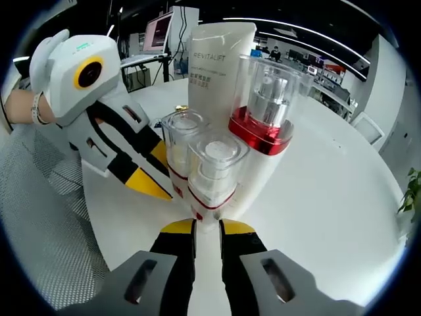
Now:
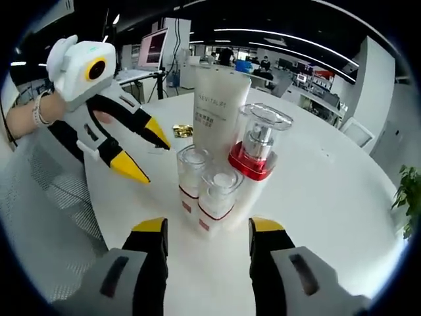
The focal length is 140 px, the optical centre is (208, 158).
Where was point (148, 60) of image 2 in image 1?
[153, 44]
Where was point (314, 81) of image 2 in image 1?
[324, 75]
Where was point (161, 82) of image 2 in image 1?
[167, 66]
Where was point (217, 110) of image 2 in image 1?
[215, 66]
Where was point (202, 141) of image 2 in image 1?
[198, 107]
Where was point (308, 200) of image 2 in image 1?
[320, 192]
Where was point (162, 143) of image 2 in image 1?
moved
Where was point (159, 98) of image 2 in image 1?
[165, 81]
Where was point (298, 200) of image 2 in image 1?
[310, 192]
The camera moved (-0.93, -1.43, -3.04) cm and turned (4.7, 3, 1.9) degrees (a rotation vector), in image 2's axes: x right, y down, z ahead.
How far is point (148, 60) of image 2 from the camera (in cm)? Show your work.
Same point in image 1: (153, 44)
Lens distortion: too large to triangulate
Estimated depth ≈ 57.7 cm
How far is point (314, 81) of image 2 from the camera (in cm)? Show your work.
Same point in image 1: (324, 75)
Lens distortion: too large to triangulate
Estimated depth ≈ 310.6 cm
